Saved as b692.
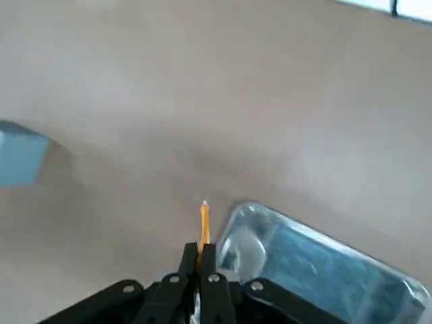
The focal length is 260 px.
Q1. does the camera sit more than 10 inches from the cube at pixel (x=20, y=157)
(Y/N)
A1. Y

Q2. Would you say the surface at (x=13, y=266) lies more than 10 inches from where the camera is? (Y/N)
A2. Y

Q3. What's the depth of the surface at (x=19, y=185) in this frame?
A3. Approx. 18.8 inches

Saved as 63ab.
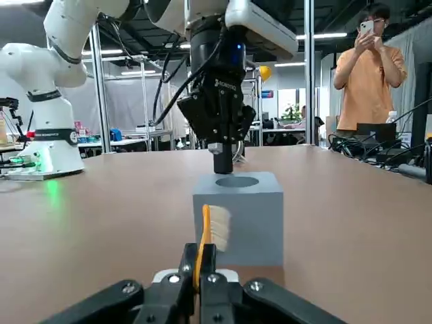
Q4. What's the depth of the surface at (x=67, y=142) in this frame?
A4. Approx. 33.0 inches

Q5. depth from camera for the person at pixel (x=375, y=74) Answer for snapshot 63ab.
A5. Approx. 72.2 inches

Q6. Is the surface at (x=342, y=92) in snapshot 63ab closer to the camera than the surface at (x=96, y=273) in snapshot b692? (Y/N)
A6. N

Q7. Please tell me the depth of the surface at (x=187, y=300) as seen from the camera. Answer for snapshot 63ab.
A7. Approx. 4.2 inches

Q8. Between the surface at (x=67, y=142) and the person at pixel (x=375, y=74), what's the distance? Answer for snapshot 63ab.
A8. Approx. 77.4 inches

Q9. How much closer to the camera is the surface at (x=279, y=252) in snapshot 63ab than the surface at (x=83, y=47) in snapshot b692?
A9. 7.3 inches

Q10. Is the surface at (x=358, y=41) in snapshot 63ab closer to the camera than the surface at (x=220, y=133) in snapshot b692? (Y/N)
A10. N

